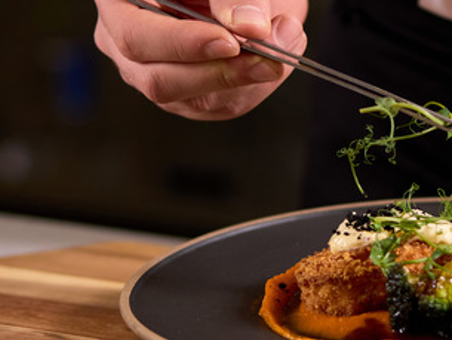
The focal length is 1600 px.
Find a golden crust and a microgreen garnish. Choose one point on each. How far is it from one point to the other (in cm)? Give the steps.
Golden crust: pixel (350, 279), depth ~ 73.7 cm
Microgreen garnish: pixel (417, 218), depth ~ 76.3 cm
Offset in the image plane ~ 4.1 cm
Depth offset = 76.3 - 73.7 = 2.6 cm
Straight-line distance = sqrt(offset in the image plane**2 + depth offset**2) = sqrt(4.1**2 + 2.6**2) = 4.9 cm
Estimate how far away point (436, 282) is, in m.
0.70
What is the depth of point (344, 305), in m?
0.73
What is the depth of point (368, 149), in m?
1.01
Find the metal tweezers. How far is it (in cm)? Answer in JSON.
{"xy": [184, 11], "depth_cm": 71.5}
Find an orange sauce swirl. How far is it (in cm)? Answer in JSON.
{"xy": [374, 324], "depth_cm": 72.0}
